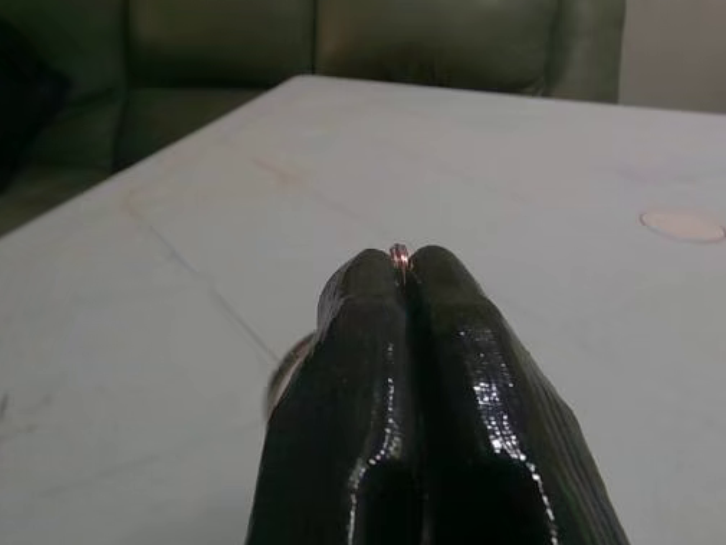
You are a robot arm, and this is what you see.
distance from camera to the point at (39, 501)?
16.9 centimeters
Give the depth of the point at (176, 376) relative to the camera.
22.0 centimeters
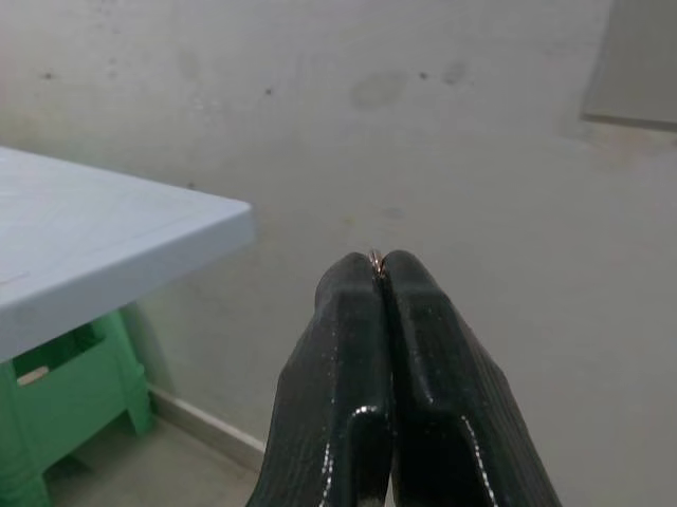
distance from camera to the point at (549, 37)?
43.2 centimeters
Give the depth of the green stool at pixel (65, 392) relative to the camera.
86.5 centimeters
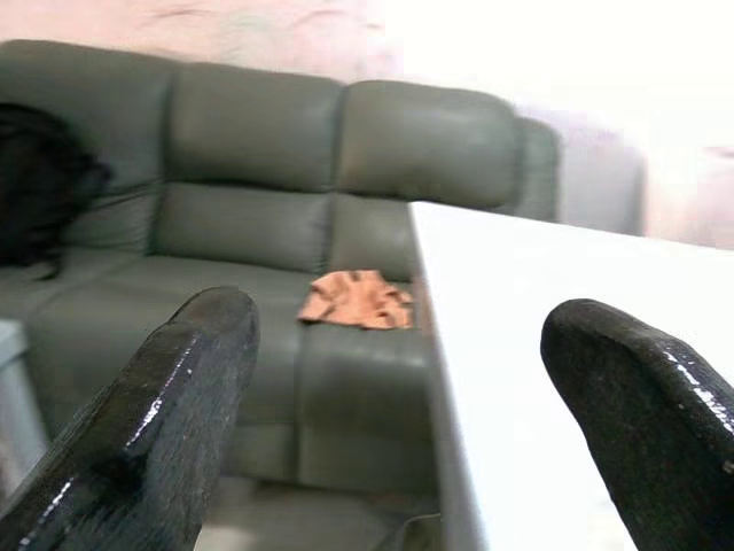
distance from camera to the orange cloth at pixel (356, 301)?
101.3 centimeters
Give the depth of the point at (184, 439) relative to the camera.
6.6 centimeters
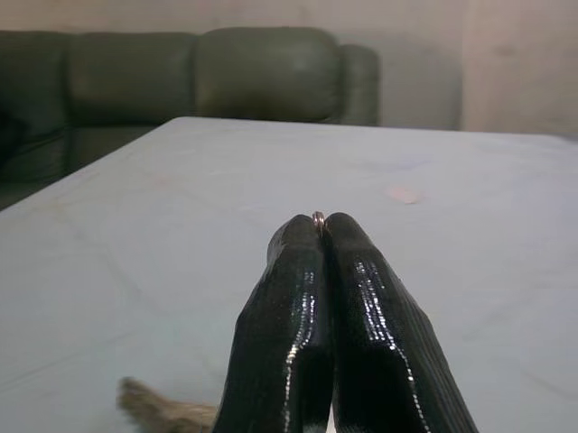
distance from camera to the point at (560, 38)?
95.3 centimeters
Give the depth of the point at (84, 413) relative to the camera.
14.9 centimeters
